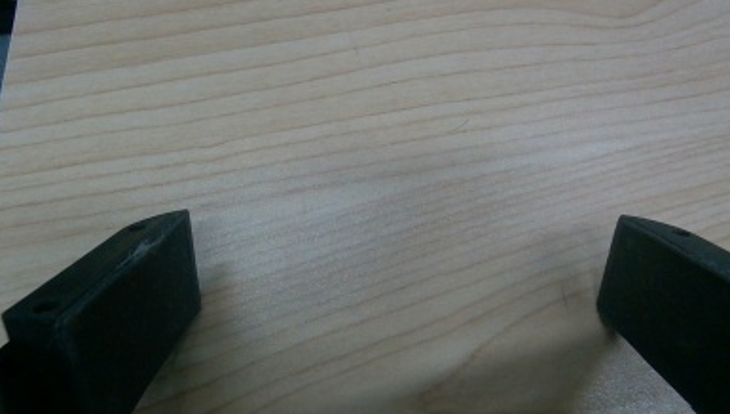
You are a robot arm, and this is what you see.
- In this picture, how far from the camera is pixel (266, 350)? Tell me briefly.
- The depth of pixel (266, 350) is 9.4 centimetres.
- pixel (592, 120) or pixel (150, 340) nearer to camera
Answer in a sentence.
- When pixel (592, 120) and pixel (150, 340) are compared by distance to the camera, the closer is pixel (150, 340).
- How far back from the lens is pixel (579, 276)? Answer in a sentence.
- Seen from the camera, pixel (579, 276) lies at a depth of 10.3 centimetres.
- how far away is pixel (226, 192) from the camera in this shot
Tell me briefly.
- The distance between the lens and pixel (226, 192) is 11.2 centimetres.
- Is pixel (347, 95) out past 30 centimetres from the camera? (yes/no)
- no
